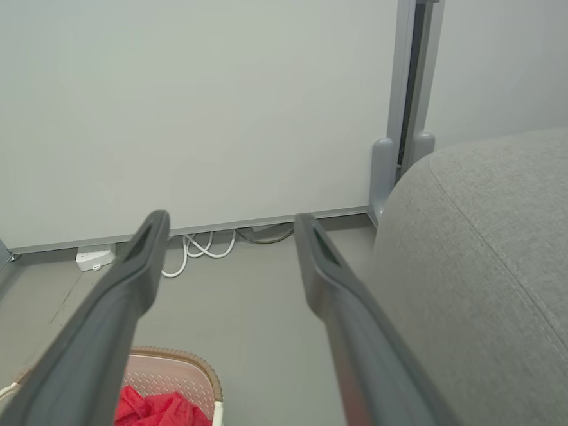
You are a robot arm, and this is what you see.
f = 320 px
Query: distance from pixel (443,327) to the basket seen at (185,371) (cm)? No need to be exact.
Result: roughly 31 cm
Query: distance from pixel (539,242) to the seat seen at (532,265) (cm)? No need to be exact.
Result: roughly 2 cm
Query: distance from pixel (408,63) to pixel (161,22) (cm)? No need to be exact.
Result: roughly 42 cm
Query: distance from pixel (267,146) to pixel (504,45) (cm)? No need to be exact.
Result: roughly 43 cm
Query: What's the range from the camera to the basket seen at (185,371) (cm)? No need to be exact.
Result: That's 40 cm.
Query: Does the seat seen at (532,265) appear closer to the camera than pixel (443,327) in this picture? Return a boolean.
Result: true
